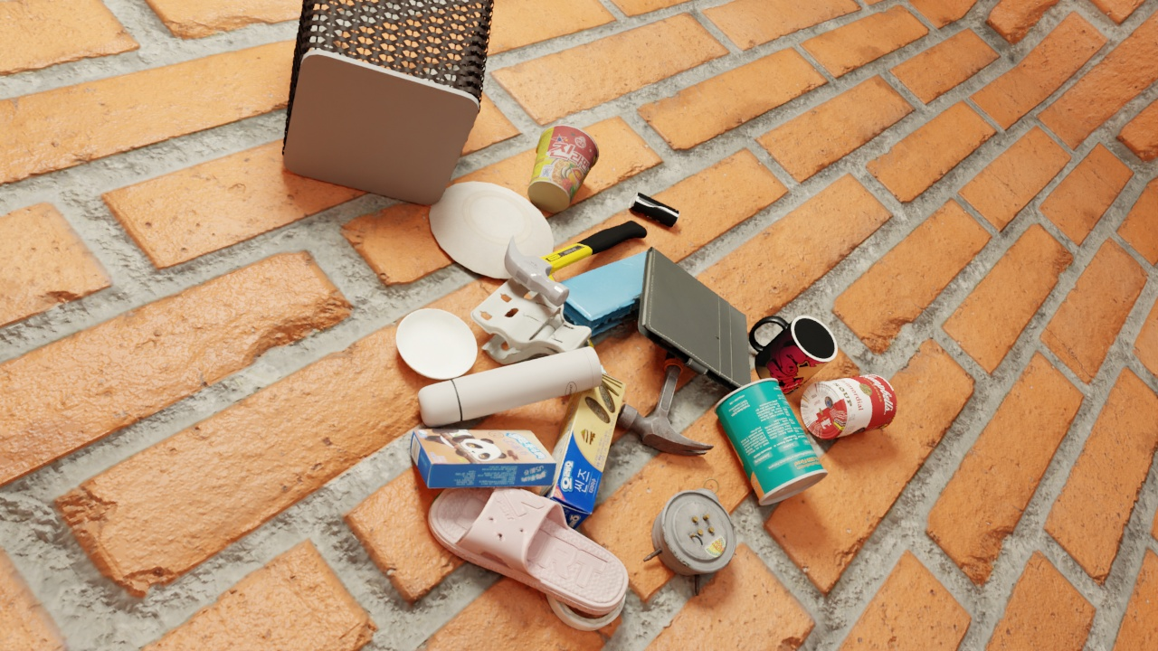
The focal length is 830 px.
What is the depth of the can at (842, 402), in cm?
125.7
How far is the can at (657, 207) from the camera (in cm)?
137.5
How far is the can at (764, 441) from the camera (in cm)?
114.1
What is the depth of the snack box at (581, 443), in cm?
103.8
